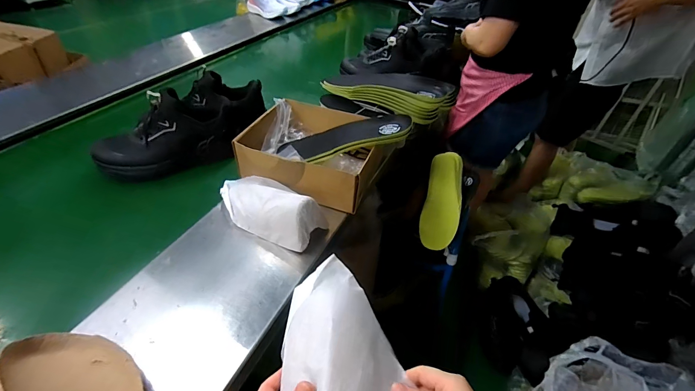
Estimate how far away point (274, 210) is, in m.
0.567
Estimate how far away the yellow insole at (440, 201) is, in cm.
98.0
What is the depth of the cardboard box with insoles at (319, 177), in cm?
72.0
